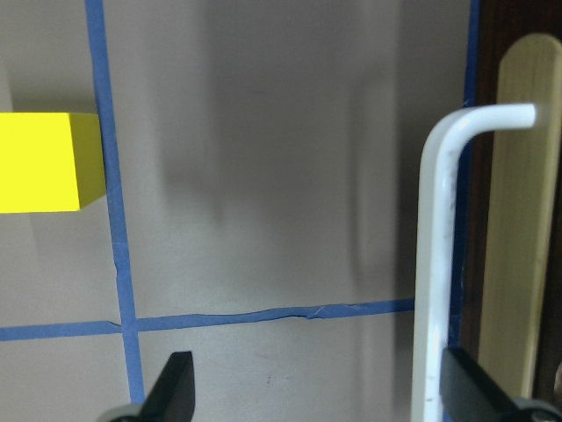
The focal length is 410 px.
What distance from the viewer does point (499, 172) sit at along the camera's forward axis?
201mm

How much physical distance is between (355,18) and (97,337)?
0.274 m

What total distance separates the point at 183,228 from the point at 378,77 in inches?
6.44

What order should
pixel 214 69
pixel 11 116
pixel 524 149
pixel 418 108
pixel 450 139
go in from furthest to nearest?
pixel 418 108, pixel 214 69, pixel 11 116, pixel 524 149, pixel 450 139

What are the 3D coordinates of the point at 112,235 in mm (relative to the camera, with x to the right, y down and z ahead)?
(-112, 15, 268)

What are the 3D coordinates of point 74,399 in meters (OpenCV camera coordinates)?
(-0.149, 0.133, 0.289)

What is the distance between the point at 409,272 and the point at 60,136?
24.3 centimetres

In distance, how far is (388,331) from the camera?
1.021 ft

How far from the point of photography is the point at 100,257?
0.270 meters

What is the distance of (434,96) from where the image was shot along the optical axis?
27.7 centimetres

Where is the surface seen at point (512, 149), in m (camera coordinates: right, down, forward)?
(0.106, -0.029, 0.189)

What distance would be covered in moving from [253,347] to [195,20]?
0.735 feet

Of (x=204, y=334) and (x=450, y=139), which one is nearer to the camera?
(x=450, y=139)

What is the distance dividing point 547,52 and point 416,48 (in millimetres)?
109

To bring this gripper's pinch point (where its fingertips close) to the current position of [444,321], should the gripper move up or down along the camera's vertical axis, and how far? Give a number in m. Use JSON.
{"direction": "up", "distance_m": 0.020}

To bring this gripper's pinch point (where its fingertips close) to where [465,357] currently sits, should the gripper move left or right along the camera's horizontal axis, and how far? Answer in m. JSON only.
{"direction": "right", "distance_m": 0.048}

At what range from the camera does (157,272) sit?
0.910 ft

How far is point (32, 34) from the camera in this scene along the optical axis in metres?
0.237

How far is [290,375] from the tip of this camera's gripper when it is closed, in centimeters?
16.2

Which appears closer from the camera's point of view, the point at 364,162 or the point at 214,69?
the point at 214,69

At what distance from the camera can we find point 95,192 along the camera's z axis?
0.790ft

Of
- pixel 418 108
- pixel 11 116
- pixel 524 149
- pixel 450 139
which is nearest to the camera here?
pixel 450 139

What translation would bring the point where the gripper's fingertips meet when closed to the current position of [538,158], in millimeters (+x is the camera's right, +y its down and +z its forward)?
(93, -80, 7)

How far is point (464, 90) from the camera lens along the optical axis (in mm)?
279

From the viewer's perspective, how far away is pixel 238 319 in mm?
293

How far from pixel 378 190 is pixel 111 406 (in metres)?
0.247

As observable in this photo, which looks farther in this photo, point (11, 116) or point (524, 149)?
point (11, 116)
